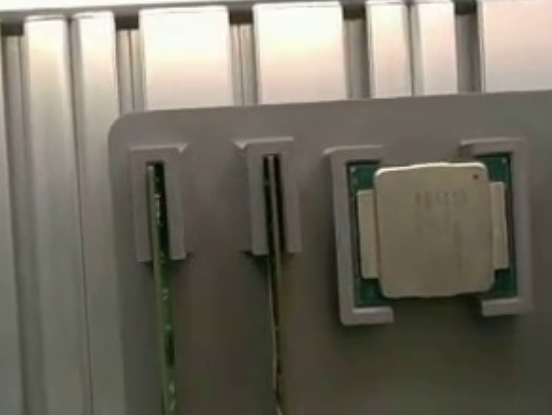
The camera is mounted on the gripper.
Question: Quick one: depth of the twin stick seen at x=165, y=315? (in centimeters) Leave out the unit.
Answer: 23.3

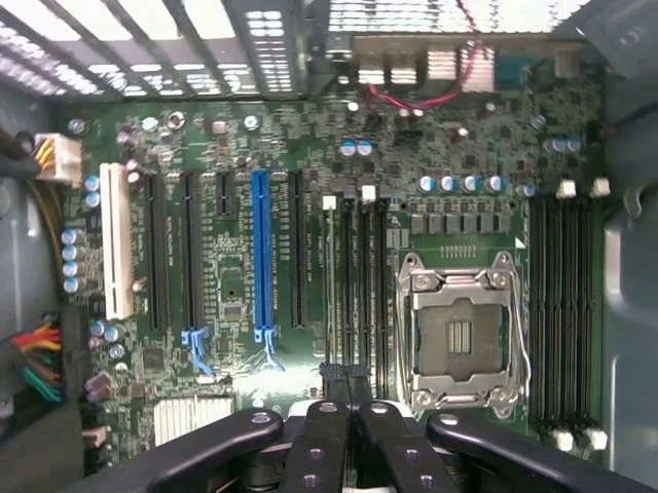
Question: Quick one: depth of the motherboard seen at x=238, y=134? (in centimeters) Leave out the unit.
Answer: 23.5

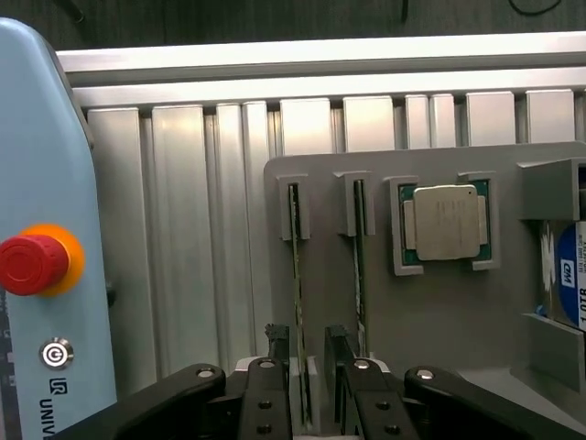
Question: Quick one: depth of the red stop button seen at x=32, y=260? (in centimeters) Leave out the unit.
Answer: 16.6

